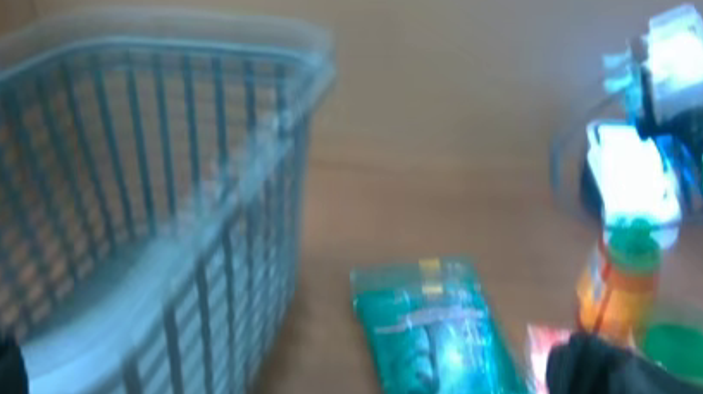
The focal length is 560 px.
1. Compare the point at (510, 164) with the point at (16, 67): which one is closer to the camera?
point at (16, 67)
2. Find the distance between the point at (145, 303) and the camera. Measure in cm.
23.9
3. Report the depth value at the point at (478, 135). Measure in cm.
84.2
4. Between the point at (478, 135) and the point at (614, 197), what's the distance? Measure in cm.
20.4
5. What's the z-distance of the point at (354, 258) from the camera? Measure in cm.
71.3
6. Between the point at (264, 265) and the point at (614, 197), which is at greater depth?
point at (614, 197)
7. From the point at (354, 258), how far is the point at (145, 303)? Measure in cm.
48.4
